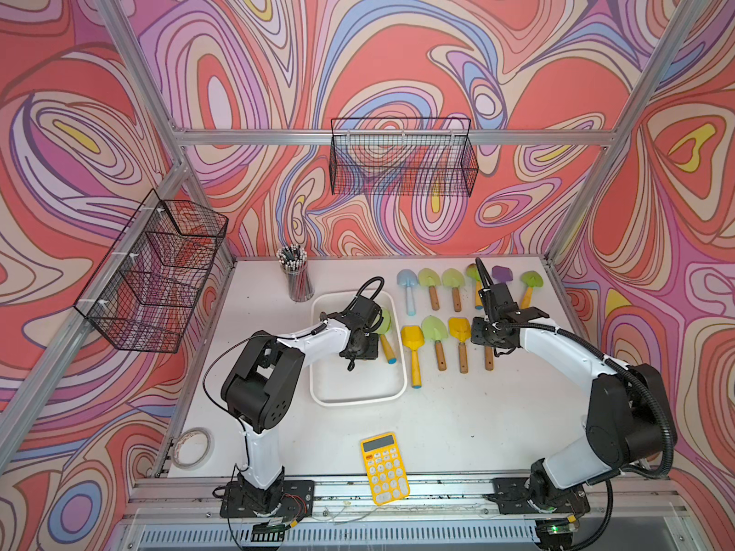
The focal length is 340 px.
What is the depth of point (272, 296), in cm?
110.8
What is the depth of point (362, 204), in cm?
110.5
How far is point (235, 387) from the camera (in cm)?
51.3
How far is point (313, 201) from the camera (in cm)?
108.9
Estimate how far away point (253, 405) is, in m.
0.497
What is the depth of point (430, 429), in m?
0.851
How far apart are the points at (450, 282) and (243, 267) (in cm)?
75.0
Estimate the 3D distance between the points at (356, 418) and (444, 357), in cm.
30.0
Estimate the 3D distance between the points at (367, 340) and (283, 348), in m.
0.333
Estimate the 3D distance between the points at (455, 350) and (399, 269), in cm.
36.5
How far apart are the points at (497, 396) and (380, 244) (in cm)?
63.6
